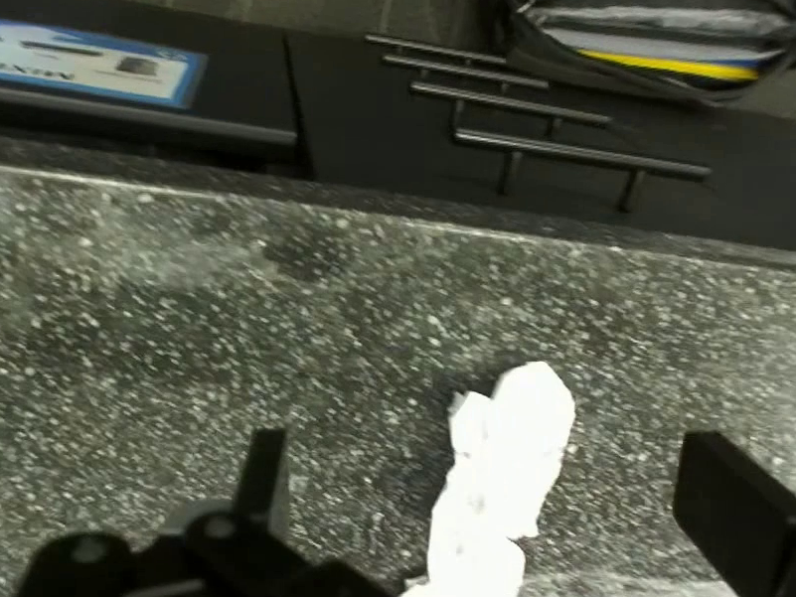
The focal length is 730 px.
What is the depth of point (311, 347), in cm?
33.8
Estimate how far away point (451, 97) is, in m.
0.52
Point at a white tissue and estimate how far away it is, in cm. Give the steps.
Pixel: (510, 426)
Opposite edges: (446, 481), (540, 507)
Apparent span = sqrt((540 - 446)^2 + (507 - 481)^2) = 98 px
Physical span: about 4.6 cm
Depth = focal length * physical span / apparent span = 730 * 4.6 / 98 = 34.3 cm
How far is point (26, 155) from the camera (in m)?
0.29
